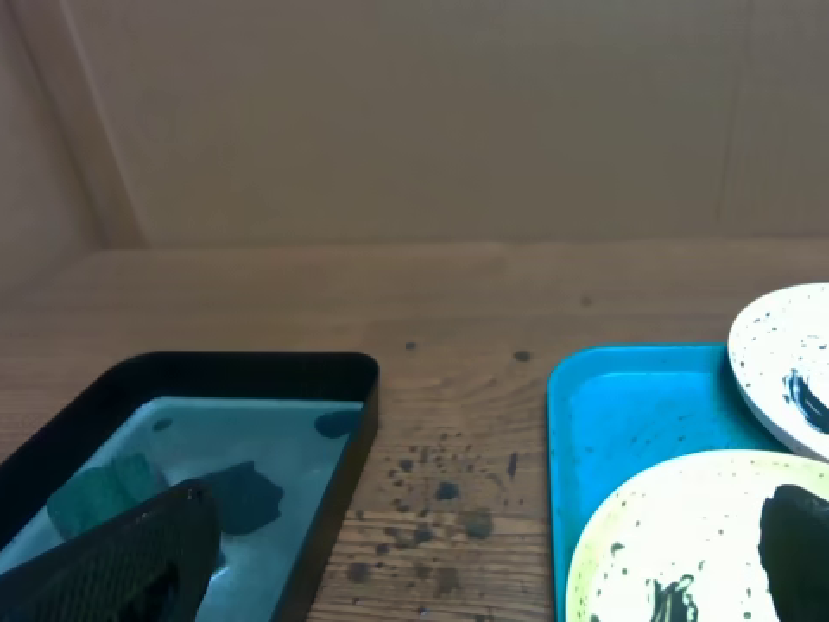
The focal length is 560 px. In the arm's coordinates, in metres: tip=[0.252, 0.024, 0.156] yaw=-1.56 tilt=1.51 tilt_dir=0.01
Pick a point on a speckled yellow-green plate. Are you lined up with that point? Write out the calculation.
Speckled yellow-green plate: at (670, 534)
Spot straight below the gripper: below the picture
Error right in the picture ≈ 0.083 m
Error up in the picture ≈ 0.120 m
Picture right, in the arm's axes = (cos(yaw), sin(yaw)) = (cos(-1.56), sin(-1.56)) = (0.011, -1.000)
Picture up, in the arm's axes = (-sin(yaw), cos(yaw)) = (1.000, 0.011)
Move = error right · picture right + error up · picture up = 0.083 · (0.011, -1.000) + 0.120 · (1.000, 0.011) = (0.121, -0.082) m
Goal = tip + move = (0.252, 0.024) + (0.121, -0.082) = (0.373, -0.058) m
Distance to move = √(0.121² + (-0.082)²) = 0.146 m
Lined up (within 0.02 m)? 0.146 ≥ 0.02, so no
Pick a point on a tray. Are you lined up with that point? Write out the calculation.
Tray: at (645, 399)
Spot straight below the gripper: below the picture
Error right in the picture ≈ 0.095 m
Error up in the picture ≈ 0.227 m
Picture right, in the arm's axes = (cos(yaw), sin(yaw)) = (cos(-1.56), sin(-1.56)) = (0.011, -1.000)
Picture up, in the arm's axes = (-sin(yaw), cos(yaw)) = (1.000, 0.011)
Move = error right · picture right + error up · picture up = 0.095 · (0.011, -1.000) + 0.227 · (1.000, 0.011) = (0.228, -0.093) m
Goal = tip + move = (0.252, 0.024) + (0.228, -0.093) = (0.480, -0.069) m
Distance to move = √(0.228² + (-0.093)²) = 0.246 m
Lined up (within 0.02 m)? 0.246 ≥ 0.02, so no
